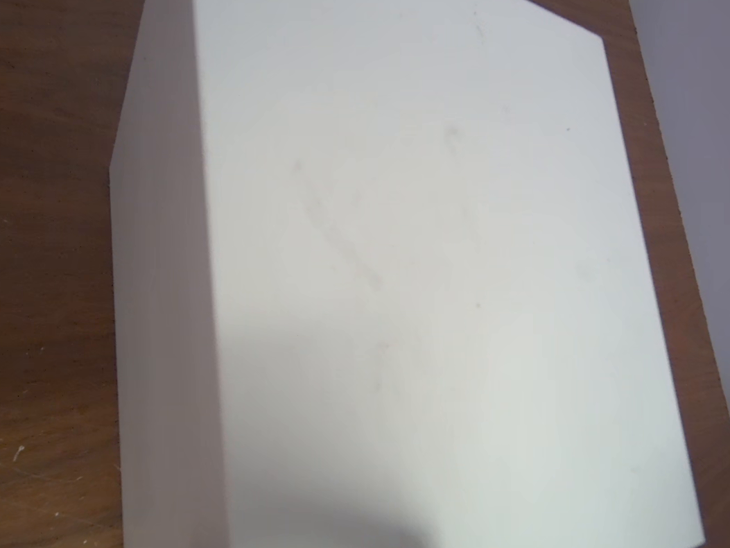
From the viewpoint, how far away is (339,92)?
10.7cm

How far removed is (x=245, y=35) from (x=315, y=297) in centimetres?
5.3

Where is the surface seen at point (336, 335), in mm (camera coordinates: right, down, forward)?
(-6, 12, 91)

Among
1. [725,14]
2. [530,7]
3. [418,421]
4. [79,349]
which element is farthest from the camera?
[725,14]

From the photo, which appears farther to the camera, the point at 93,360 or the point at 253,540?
the point at 93,360

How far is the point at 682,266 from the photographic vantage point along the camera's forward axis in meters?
0.560

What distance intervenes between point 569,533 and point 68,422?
184 mm

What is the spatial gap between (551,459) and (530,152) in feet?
0.254

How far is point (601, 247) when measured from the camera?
148 millimetres

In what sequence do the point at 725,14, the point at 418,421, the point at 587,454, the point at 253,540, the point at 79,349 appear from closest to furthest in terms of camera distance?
1. the point at 253,540
2. the point at 418,421
3. the point at 587,454
4. the point at 79,349
5. the point at 725,14

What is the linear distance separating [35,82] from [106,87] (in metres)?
0.030

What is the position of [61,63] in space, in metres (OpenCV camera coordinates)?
(-0.144, -0.092, 0.212)

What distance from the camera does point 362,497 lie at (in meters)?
0.085

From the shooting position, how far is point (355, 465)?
0.283ft

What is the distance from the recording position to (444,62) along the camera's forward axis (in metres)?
0.129

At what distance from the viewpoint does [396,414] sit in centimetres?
9.4

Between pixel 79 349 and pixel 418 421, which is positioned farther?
pixel 79 349

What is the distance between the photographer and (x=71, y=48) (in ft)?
0.711

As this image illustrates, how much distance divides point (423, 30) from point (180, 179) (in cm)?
7.2

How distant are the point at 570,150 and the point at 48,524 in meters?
0.226

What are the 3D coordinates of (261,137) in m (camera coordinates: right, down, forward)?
(-0.021, -0.025, 0.094)

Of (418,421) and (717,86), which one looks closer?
(418,421)

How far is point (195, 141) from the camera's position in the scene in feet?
0.299
